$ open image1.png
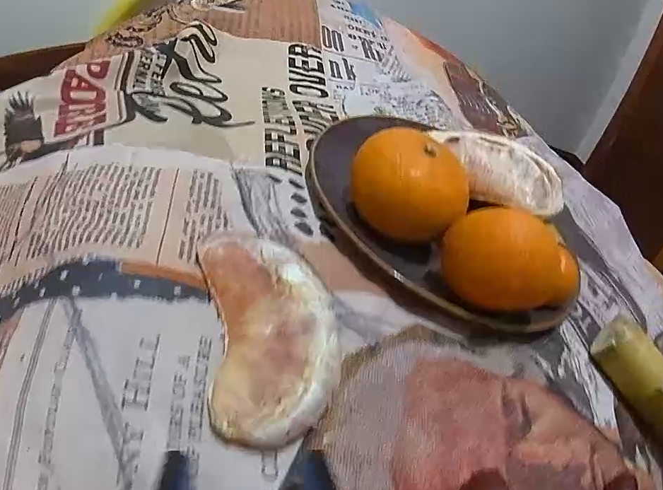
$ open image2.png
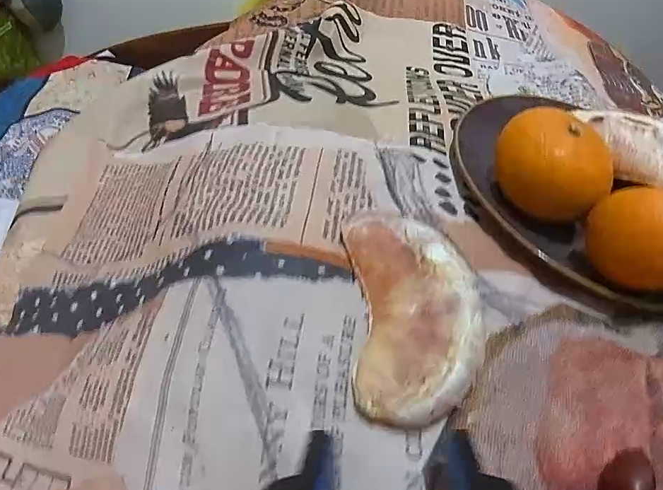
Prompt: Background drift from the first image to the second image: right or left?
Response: Right.

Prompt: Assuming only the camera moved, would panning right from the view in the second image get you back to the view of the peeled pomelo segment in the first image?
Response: Yes.

